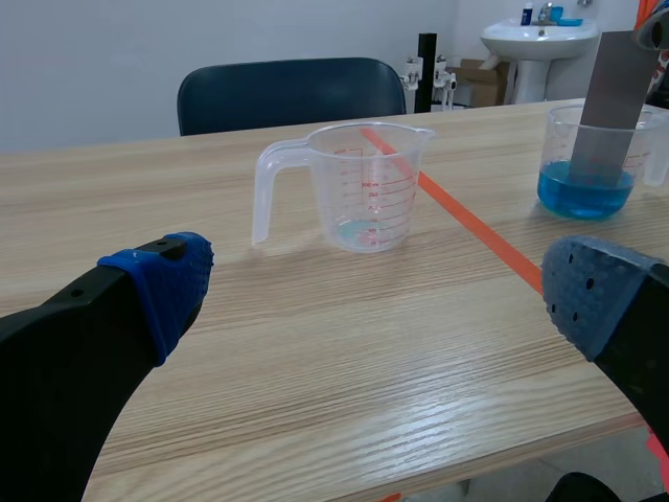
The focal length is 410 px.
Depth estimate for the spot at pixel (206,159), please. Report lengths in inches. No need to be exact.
21 in
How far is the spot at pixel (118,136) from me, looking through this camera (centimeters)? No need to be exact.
163 cm
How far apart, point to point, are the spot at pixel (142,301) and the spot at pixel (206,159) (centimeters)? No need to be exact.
49 cm
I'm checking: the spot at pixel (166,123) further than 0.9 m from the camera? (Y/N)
Y
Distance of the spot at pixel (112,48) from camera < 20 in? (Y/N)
N
